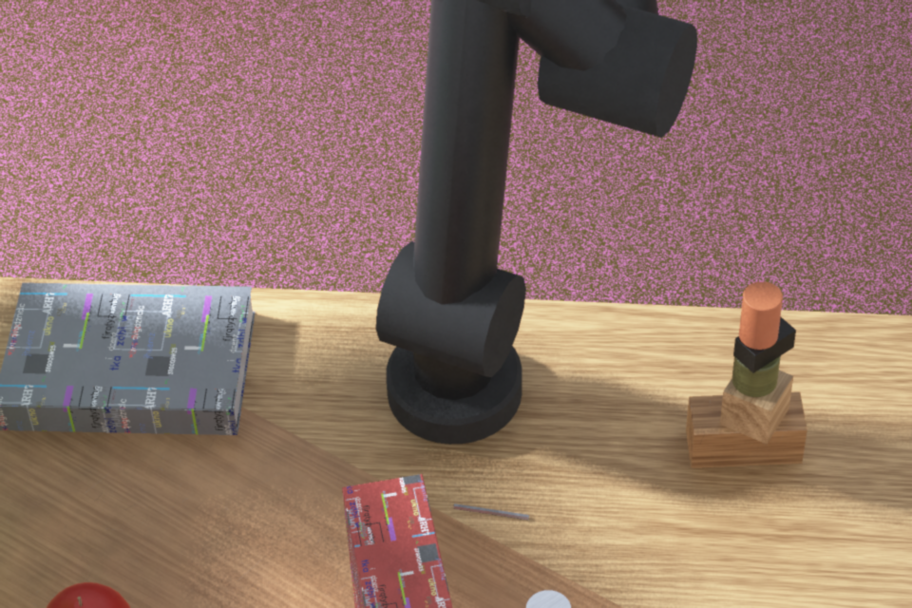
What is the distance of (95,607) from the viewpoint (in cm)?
171.9

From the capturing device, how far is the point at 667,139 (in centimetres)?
324.3

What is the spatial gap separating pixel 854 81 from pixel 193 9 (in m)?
1.05

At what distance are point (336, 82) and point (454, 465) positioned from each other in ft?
5.07

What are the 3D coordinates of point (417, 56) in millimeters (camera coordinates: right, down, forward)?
(-60, -387, 3381)

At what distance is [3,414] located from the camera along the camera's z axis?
1.91 metres

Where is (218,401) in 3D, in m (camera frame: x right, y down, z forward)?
(-0.209, 0.086, 1.900)

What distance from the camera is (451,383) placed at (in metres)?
1.88

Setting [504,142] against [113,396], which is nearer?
[504,142]

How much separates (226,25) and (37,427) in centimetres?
161.6

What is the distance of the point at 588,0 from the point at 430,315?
0.32 meters

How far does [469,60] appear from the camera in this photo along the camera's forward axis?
167.3 cm

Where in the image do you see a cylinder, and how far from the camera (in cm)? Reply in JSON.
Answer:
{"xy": [760, 314], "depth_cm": 174.0}

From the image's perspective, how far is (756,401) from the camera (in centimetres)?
181.2

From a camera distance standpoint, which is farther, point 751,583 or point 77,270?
point 77,270

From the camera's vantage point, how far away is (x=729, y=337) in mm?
1982

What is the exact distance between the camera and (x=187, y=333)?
6.410 feet

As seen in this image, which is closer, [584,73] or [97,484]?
[584,73]
